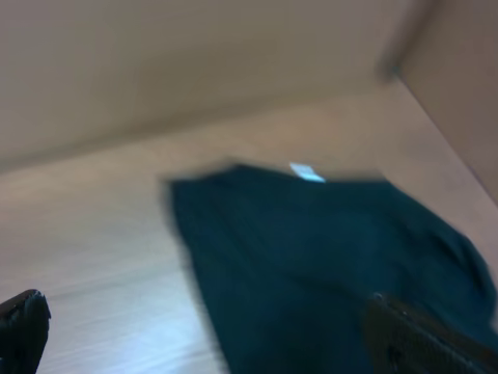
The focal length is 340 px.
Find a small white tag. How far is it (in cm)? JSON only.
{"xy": [303, 170], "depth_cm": 40.2}
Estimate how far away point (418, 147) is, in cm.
41.5
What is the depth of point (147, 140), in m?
0.43
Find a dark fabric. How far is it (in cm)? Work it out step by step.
Position in the image: (301, 244)
Opposite edges: (193, 270), (485, 267)
Apparent size = √((485 - 193)² + (270 - 267)²) = 292 px
Actual size ≈ 30.3 cm
Depth = focal length × actual size / apparent size = 340 × 30.3 / 292 = 35.3 cm
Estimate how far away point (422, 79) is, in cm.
43.6
